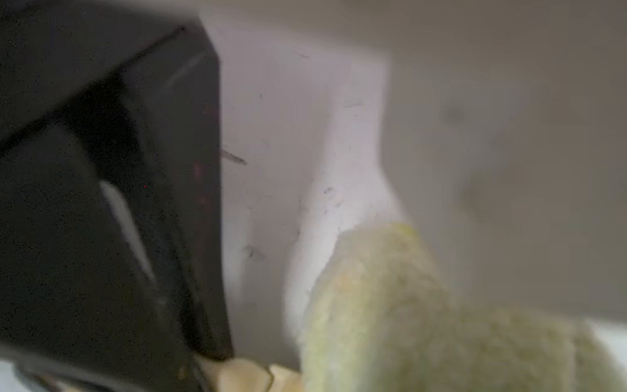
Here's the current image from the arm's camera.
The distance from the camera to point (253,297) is 0.119 metres.
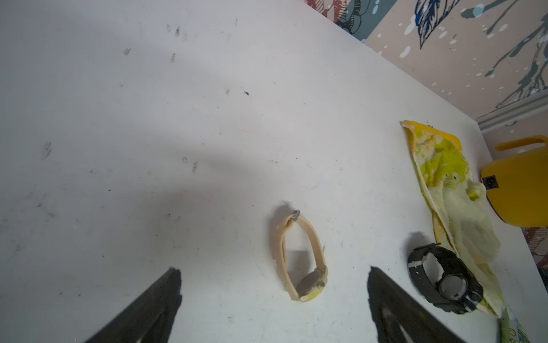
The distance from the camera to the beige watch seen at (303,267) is 0.197 metres.
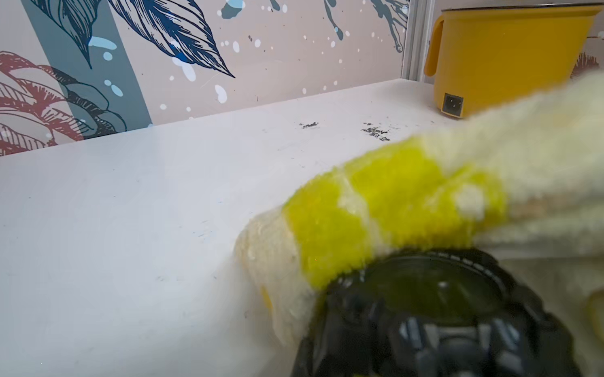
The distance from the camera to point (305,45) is 0.528 metres.
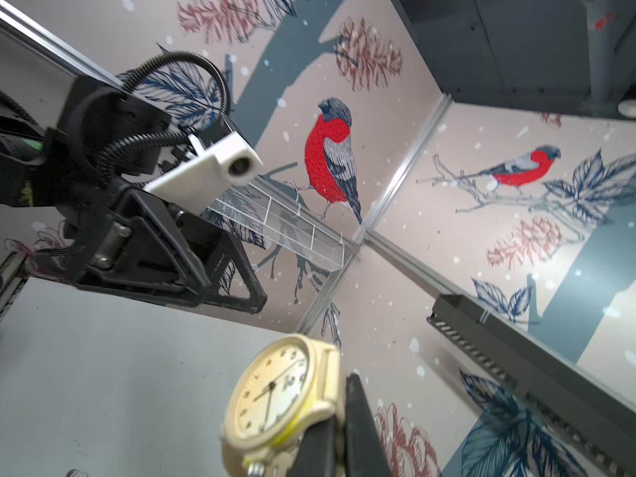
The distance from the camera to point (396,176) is 0.938 metres.
